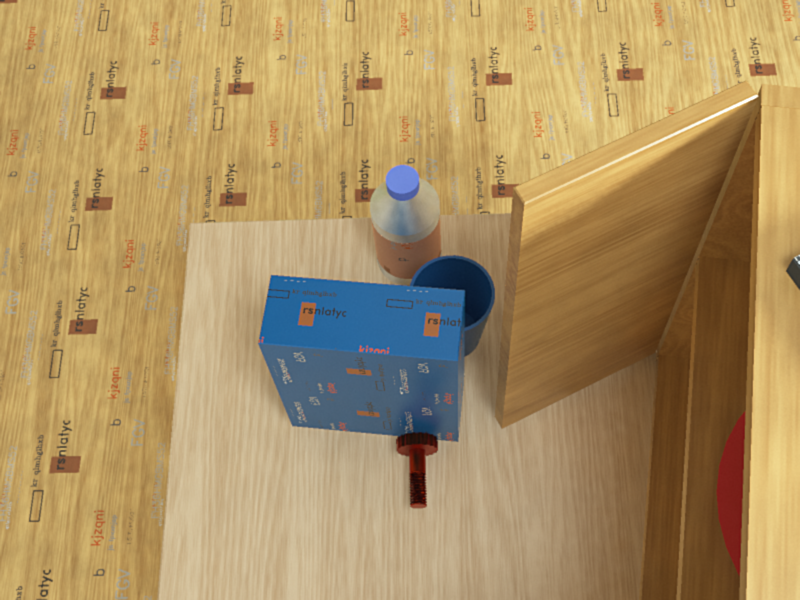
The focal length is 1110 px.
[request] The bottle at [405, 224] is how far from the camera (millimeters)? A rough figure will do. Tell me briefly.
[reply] It's about 1015mm away.
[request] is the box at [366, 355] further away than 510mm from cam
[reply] Yes.
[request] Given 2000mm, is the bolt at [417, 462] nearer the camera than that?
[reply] Yes.
